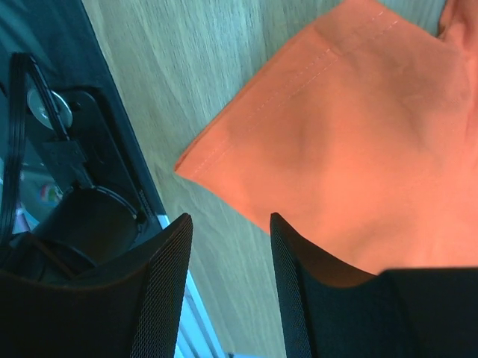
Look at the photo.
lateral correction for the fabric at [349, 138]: Right
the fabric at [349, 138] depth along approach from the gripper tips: 4.8 cm
